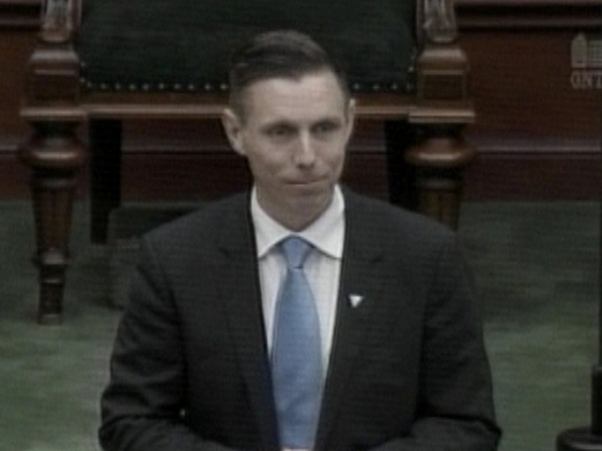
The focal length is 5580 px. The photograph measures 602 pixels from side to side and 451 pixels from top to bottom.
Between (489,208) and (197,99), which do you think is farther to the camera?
(489,208)

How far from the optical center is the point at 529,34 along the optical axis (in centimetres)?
1670

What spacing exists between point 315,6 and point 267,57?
18.7ft

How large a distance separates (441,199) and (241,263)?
5487mm

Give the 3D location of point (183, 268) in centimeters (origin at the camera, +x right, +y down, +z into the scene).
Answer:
(-18, 7, 841)

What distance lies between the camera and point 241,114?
27.5ft

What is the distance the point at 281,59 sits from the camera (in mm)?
8273

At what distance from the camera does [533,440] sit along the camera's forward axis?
12413 mm

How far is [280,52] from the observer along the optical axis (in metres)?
8.29

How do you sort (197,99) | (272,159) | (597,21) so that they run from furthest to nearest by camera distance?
1. (597,21)
2. (197,99)
3. (272,159)

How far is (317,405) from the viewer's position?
8.39 meters

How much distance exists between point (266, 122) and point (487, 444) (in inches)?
24.2

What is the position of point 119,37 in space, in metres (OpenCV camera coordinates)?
(-0.45, -0.47, 13.83)

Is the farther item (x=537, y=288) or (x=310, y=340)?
(x=537, y=288)

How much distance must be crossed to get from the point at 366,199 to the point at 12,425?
409 centimetres

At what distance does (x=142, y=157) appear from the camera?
55.0ft

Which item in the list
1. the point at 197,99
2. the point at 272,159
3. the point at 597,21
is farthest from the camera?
the point at 597,21

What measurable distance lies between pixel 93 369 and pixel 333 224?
5136mm

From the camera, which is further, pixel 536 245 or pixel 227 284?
pixel 536 245

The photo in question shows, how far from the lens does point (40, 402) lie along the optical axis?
1295cm

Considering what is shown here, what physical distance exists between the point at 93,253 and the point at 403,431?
7.17 metres

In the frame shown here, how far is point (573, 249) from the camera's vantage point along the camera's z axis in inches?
614

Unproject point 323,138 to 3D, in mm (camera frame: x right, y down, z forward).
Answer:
(33, -128, 8211)
